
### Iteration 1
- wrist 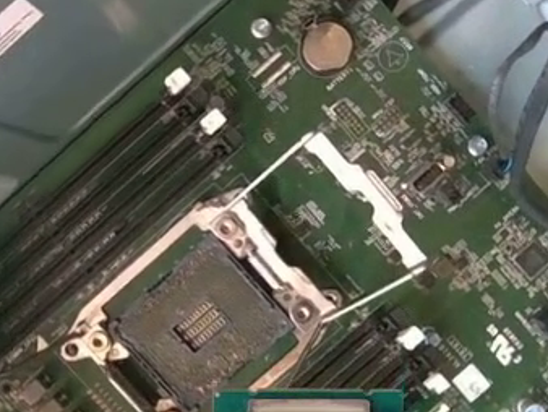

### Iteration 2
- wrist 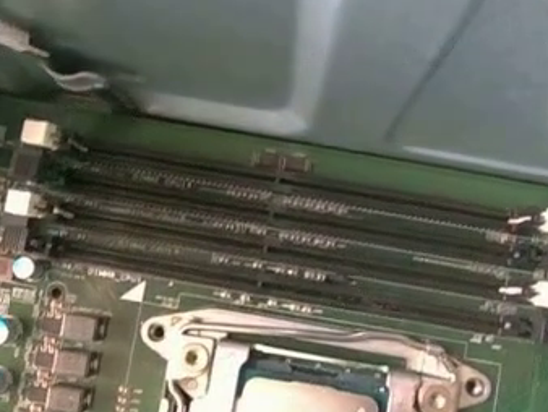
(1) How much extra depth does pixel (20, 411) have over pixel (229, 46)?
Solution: Roughly 4.2 centimetres.
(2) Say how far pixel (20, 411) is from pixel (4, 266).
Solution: Roughly 4.4 centimetres.
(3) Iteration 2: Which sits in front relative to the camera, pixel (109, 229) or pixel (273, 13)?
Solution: Pixel (273, 13).
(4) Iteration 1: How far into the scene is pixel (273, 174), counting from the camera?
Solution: Roughly 26.9 centimetres.
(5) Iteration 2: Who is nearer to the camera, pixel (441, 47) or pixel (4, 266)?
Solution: Pixel (441, 47).
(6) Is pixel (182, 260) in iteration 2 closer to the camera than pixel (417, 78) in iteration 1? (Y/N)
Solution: Y.
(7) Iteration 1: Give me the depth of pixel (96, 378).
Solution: Roughly 26.8 centimetres.
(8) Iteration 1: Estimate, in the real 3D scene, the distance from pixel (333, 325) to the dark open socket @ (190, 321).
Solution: Roughly 6.0 centimetres.
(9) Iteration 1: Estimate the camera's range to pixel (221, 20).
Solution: Roughly 26.7 centimetres.
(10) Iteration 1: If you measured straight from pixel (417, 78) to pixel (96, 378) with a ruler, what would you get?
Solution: Roughly 18.5 centimetres.
